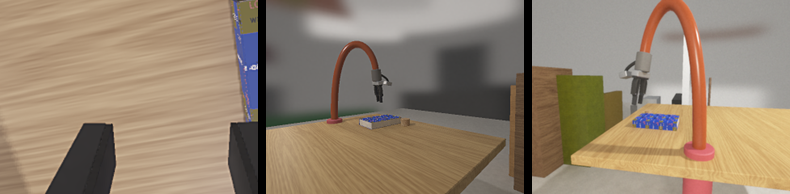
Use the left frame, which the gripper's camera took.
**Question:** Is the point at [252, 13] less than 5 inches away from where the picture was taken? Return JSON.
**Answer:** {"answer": false}

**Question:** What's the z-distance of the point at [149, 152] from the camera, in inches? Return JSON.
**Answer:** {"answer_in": 9.8}

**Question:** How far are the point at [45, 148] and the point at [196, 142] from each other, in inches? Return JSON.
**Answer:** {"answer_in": 4.3}

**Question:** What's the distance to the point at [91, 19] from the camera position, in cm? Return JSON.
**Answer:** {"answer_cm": 22.5}

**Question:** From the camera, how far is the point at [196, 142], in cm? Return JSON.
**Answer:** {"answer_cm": 24.0}

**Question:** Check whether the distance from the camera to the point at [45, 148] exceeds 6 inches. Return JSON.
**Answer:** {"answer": true}

